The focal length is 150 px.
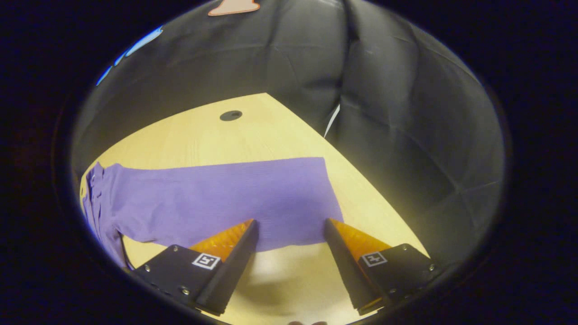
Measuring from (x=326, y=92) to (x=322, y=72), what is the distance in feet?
0.262

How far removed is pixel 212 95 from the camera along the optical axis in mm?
332

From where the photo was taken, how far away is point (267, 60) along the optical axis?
291 mm

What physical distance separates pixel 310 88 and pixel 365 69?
0.231 metres

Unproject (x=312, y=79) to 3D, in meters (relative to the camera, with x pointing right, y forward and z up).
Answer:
(0.067, 0.356, 0.295)

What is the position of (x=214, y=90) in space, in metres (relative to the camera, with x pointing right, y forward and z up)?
(-0.219, 0.323, 0.249)

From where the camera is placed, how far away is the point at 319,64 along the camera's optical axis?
0.321 m

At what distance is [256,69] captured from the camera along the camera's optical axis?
308 millimetres

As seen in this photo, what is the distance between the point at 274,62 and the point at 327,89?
19.3 centimetres

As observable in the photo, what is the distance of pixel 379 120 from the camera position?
0.395m

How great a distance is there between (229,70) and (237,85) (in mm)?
64

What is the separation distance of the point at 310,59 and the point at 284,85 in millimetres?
126

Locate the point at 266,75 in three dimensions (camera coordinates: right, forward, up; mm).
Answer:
(-66, 327, 288)

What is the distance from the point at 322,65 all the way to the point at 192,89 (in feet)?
1.307

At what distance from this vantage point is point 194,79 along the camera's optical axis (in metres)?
0.278

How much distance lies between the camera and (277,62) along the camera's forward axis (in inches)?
11.87

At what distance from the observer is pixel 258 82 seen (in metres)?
0.338

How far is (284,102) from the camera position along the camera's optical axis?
39.7 cm
